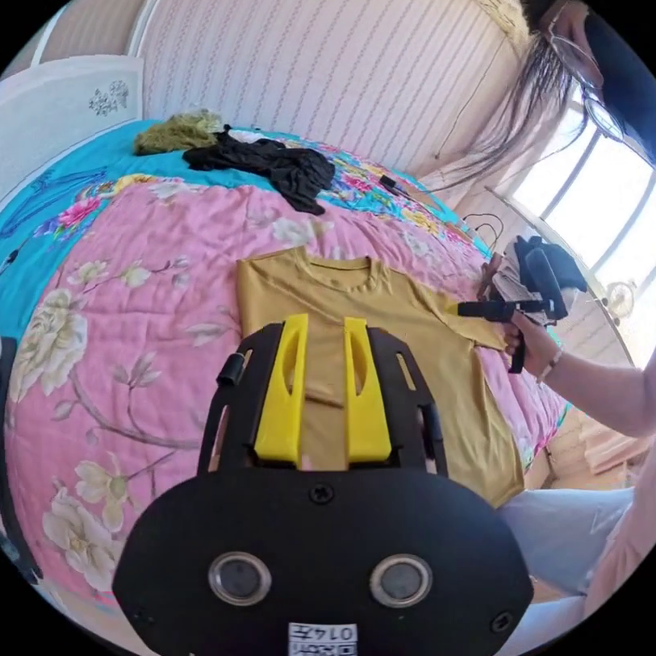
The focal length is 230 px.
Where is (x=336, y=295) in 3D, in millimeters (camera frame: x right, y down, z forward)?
(16, -63, 442)

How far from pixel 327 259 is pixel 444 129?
7.182ft

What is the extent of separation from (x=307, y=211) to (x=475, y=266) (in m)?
0.788

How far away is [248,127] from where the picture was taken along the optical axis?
4.064 ft

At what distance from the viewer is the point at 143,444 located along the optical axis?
0.184 m

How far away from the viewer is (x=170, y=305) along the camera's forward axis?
0.985 ft

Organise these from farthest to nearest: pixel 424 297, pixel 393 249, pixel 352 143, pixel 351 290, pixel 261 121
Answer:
pixel 352 143 → pixel 261 121 → pixel 393 249 → pixel 424 297 → pixel 351 290

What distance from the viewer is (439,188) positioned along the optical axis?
1762 millimetres

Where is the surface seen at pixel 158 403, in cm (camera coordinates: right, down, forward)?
(-19.9, 9.0, 21.7)

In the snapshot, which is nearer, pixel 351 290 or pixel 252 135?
pixel 351 290

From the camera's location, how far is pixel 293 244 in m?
0.496

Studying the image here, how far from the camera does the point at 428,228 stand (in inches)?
38.42

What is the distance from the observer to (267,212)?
520mm

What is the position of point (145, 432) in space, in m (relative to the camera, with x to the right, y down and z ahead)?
(-0.204, 0.119, 0.192)

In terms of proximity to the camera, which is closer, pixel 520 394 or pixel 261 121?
pixel 520 394

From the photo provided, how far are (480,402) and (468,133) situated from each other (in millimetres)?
2531

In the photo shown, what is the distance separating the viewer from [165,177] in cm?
49.7

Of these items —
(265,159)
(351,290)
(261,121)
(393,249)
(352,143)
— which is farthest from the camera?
(352,143)

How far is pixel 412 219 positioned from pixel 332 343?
34.84 inches

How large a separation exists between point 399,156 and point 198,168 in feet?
6.090

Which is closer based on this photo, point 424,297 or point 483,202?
point 424,297

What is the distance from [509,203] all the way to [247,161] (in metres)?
2.241

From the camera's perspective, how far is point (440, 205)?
1.450 m
